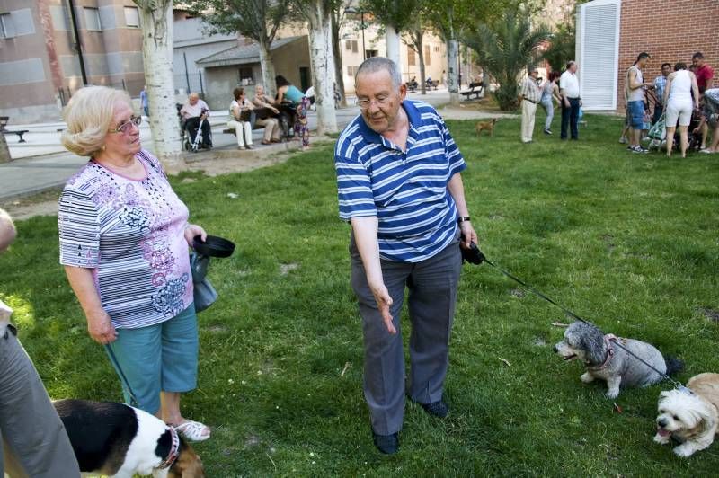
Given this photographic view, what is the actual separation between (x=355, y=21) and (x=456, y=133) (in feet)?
91.6

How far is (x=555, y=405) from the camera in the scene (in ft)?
10.1

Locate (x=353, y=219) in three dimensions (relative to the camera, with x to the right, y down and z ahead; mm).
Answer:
(-26, -85, 2418)

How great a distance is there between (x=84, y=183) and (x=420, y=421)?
79.3 inches

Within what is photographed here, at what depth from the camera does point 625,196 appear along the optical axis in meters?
7.25

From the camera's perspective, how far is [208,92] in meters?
37.4

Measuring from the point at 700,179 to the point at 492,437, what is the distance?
6900 millimetres

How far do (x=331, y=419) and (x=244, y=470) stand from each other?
0.55 metres

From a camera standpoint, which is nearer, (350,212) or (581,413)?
(350,212)

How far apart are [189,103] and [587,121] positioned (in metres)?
10.9

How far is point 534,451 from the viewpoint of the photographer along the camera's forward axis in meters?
2.72

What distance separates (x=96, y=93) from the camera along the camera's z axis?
2248 mm

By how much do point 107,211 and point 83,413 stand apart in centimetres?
81

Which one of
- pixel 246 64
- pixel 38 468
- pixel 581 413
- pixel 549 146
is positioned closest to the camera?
pixel 38 468

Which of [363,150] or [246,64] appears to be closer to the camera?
[363,150]

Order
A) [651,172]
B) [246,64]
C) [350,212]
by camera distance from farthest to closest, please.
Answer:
[246,64], [651,172], [350,212]

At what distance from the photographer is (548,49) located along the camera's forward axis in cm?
2520

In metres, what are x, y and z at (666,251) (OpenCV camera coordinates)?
(2.88, 0.11, 5.18)

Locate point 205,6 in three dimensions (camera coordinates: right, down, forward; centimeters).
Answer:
(-721, -1087, 2584)

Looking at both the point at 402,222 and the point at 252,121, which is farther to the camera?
the point at 252,121

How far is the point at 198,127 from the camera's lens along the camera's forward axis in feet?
45.5

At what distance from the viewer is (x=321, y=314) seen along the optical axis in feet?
14.0

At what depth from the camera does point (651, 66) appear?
1695 centimetres
